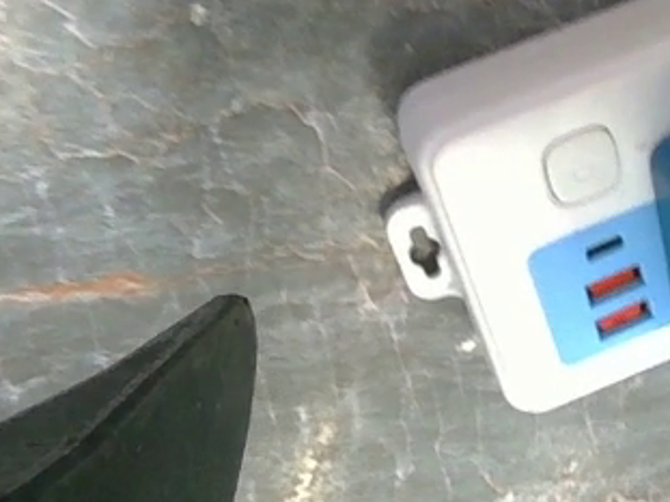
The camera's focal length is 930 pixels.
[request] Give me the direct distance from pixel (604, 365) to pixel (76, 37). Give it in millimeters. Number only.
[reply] 132
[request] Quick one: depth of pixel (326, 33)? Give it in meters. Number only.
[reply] 0.193
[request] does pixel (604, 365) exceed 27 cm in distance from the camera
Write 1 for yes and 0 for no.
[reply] 0
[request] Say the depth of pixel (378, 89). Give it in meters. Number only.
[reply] 0.201
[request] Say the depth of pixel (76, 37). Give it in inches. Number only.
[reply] 7.4
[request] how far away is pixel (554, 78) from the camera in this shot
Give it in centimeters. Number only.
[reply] 17.3
